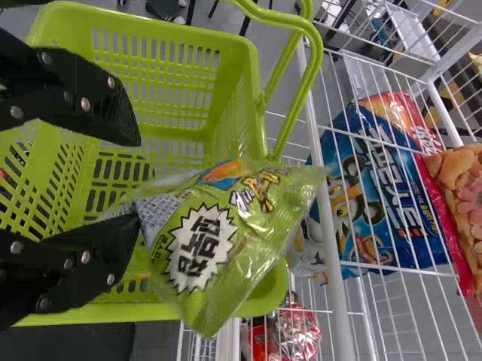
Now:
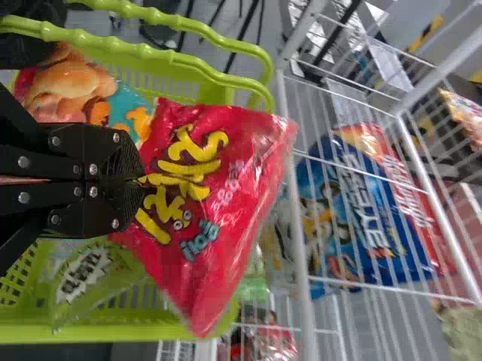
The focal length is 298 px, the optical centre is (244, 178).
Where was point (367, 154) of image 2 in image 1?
[397, 126]
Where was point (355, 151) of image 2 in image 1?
[383, 123]
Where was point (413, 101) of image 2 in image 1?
[447, 66]
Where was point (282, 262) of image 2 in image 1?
[304, 242]
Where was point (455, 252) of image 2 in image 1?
out of view
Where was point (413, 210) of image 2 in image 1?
hidden
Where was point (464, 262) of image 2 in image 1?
out of view
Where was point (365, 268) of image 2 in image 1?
[397, 249]
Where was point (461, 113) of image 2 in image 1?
out of view
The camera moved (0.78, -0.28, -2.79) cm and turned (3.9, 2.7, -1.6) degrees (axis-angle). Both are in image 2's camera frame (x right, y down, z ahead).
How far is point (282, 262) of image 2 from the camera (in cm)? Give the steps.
Same point in image 1: (304, 242)
Lens distortion: small
Without the rotation = (304, 242) rotated by (-3.9, -2.7, 1.6) degrees = (288, 264)
Parallax in x = 288 - 282 = 6 px, too small to triangulate
Depth by eye: about 53.1 cm
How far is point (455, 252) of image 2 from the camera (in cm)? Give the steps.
Same point in image 1: out of view, so can't triangulate
Depth by eye: about 39.8 cm
